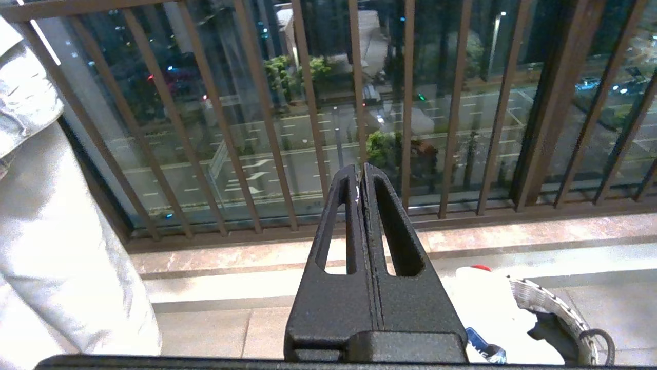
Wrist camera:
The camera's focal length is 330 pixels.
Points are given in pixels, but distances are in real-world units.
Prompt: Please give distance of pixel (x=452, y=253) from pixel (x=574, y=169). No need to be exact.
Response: Approx. 0.5 m

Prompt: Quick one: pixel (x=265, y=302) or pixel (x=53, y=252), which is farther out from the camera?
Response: Pixel (x=265, y=302)

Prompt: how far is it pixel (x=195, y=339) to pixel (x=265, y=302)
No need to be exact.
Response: Approx. 0.3 m

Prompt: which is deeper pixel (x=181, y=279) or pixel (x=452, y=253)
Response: Pixel (x=181, y=279)

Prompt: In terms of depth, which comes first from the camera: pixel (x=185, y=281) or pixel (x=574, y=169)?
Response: Pixel (x=574, y=169)

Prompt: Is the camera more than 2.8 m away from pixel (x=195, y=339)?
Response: No

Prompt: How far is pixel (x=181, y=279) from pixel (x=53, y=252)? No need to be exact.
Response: Approx. 0.7 m

